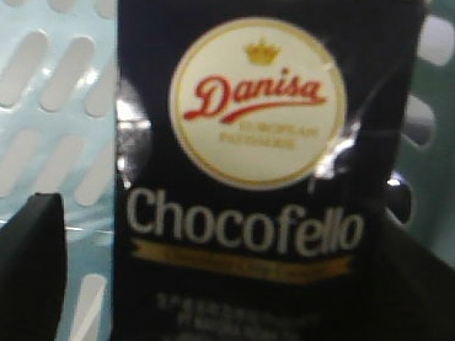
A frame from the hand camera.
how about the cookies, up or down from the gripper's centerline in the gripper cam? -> Up
